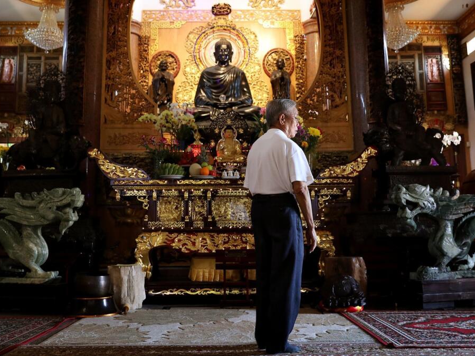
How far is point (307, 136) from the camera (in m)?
4.449
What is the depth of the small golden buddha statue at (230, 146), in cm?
444.5
